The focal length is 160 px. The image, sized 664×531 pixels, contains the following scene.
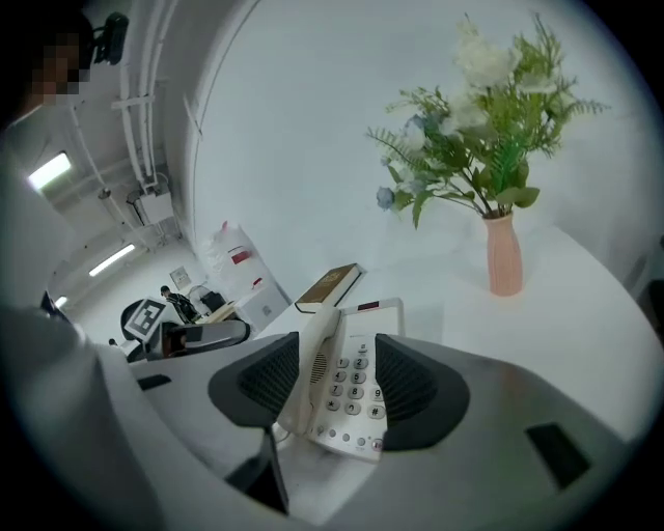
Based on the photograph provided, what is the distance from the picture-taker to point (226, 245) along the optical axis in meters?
0.938

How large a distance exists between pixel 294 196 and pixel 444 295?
0.588 m

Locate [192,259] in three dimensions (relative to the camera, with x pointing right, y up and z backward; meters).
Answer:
(-4.236, -0.001, -3.828)

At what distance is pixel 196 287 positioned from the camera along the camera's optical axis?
3433 mm

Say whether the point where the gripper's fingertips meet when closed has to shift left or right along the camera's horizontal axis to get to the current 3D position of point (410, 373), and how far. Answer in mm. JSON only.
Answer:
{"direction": "right", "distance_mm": 47}

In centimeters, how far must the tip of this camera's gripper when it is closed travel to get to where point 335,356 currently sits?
13.5

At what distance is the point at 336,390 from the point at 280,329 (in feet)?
1.292

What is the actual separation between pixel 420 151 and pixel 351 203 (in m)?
0.339

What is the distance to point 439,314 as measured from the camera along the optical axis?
23.4 centimetres

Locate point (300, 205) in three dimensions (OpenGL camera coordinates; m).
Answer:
(-0.125, 0.213, -0.594)

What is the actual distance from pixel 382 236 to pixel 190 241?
183.82 inches

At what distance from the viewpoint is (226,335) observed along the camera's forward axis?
0.477 ft

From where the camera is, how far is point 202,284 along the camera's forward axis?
12.243ft

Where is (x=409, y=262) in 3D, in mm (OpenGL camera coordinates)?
(237, -10, -453)

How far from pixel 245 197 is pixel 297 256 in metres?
0.470

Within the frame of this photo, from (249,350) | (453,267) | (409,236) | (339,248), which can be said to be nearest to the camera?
(249,350)

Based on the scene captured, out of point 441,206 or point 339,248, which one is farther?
point 339,248

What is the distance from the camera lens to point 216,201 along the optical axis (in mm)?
1093

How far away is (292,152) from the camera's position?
1.603ft

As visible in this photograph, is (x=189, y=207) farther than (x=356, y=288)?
Yes

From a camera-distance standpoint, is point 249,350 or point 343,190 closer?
point 249,350

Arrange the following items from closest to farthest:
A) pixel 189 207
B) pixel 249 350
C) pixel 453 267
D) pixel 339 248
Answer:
pixel 249 350
pixel 453 267
pixel 339 248
pixel 189 207

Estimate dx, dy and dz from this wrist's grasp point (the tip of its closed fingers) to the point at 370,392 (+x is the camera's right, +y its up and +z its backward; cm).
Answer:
(5.1, -9.6, -3.6)

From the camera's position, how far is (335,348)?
0.217 meters

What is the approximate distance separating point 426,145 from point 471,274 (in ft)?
0.895

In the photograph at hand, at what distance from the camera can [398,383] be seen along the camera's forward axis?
0.074m

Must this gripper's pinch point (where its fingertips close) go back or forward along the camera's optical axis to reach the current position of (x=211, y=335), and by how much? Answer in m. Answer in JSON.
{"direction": "forward", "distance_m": 0.033}
